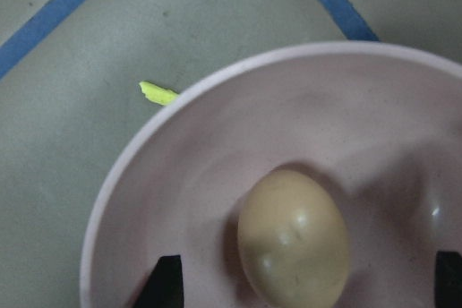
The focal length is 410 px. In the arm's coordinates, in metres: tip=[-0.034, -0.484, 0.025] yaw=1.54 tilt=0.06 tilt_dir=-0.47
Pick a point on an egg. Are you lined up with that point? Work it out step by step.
Egg: at (294, 253)
Spot straight below the gripper: (305, 264)
Error right in the image ≈ -0.004 m
Error up in the image ≈ 0.009 m
Image right, in the arm's axes = (cos(yaw), sin(yaw)) = (cos(1.54), sin(1.54)) = (0.031, 1.000)
Image up, in the arm's axes = (-sin(yaw), cos(yaw)) = (-1.000, 0.031)
Move = error right × image right + error up × image up = -0.004 × (0.031, 1.000) + 0.009 × (-1.000, 0.031) = (-0.009, -0.004) m
Target = tip + move = (-0.034, -0.484) + (-0.009, -0.004) = (-0.043, -0.488) m
Distance to move = √((-0.009)² + (-0.004)²) = 0.010 m
Lined up (within 0.02 m)? 0.010 < 0.02, so yes
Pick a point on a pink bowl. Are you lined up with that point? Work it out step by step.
Pink bowl: at (388, 142)
Spot straight below the gripper: (305, 264)
Error right in the image ≈ 0.035 m
Error up in the image ≈ 0.045 m
Image right, in the arm's axes = (cos(yaw), sin(yaw)) = (cos(1.54), sin(1.54)) = (0.031, 1.000)
Image up, in the arm's axes = (-sin(yaw), cos(yaw)) = (-1.000, 0.031)
Move = error right × image right + error up × image up = 0.035 × (0.031, 1.000) + 0.045 × (-1.000, 0.031) = (-0.044, 0.036) m
Target = tip + move = (-0.034, -0.484) + (-0.044, 0.036) = (-0.078, -0.448) m
Distance to move = √((-0.044)² + 0.036²) = 0.057 m
Lined up (within 0.02 m)? 0.057 ≥ 0.02, so no
